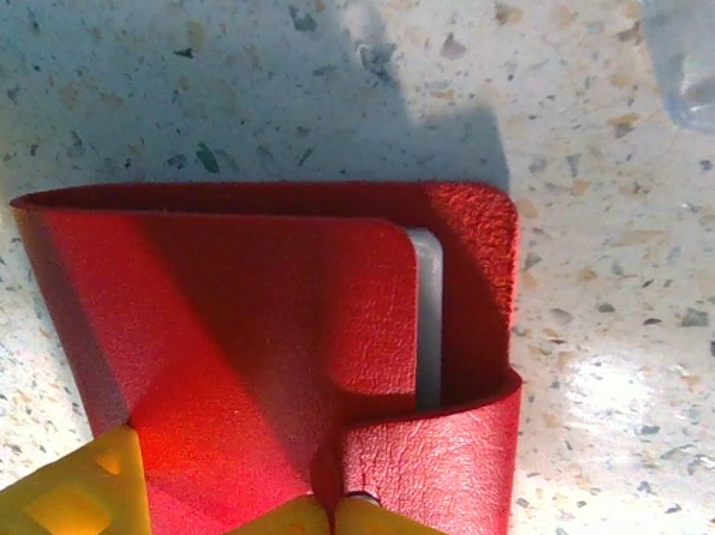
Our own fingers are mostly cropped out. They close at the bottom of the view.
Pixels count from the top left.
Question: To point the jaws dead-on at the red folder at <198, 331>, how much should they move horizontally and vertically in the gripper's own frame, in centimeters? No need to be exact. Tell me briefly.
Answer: Move 2 centimeters left and 3 centimeters up.

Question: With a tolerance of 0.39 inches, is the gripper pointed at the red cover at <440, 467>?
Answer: no

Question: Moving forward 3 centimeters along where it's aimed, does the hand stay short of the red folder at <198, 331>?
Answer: no

